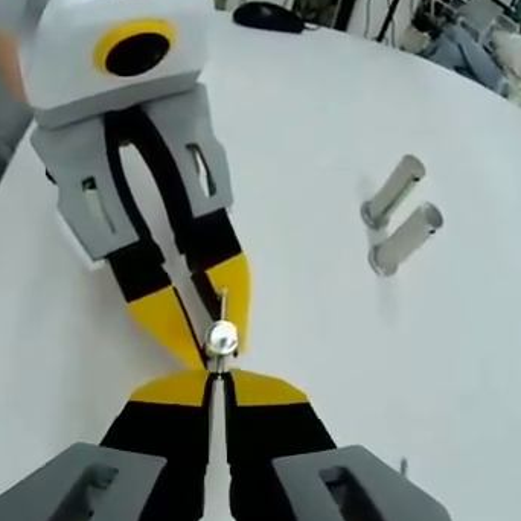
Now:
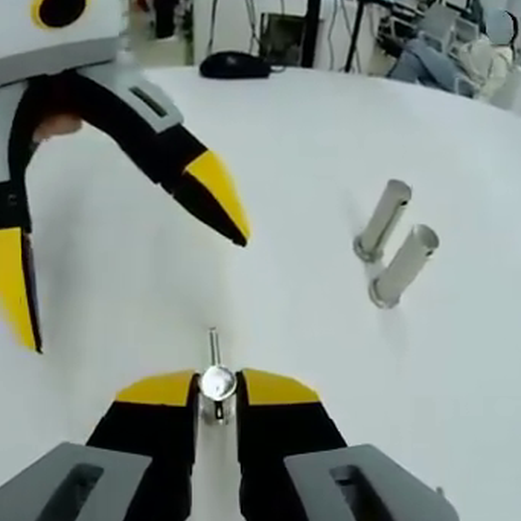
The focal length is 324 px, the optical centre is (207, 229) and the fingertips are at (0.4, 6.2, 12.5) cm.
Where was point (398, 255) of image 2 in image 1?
[402, 227]
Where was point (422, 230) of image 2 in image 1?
[429, 209]
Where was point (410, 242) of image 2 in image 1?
[415, 217]
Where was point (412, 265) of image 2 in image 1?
[413, 240]
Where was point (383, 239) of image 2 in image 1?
[390, 209]
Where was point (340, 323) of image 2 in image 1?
[337, 283]
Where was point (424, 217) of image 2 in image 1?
[432, 196]
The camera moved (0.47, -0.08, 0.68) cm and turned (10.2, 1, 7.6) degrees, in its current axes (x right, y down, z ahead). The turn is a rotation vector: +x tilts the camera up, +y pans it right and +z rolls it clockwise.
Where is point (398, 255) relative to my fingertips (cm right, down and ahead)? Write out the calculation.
Match in image 1: (402, 227)
Lens distortion: too large to triangulate
Depth ~ 17.6 cm
Right of the camera ~ 11.8 cm
Down from the camera ~ 1.6 cm
From the fingertips = (right, down, depth) - fingertips = (11.8, 1.6, 17.6) - (0.4, 6.2, 12.5) = (11.4, -4.6, 5.1) cm
Would the fingertips close on that exact spot? no
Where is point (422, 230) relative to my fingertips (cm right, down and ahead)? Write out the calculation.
Match in image 1: (429, 209)
Lens distortion: too large to triangulate
Depth ~ 15.9 cm
Right of the camera ~ 12.5 cm
Down from the camera ~ 0.1 cm
From the fingertips = (right, down, depth) - fingertips = (12.5, 0.1, 15.9) - (0.4, 6.2, 12.5) = (12.1, -6.1, 3.4) cm
Would the fingertips close on that exact spot? no
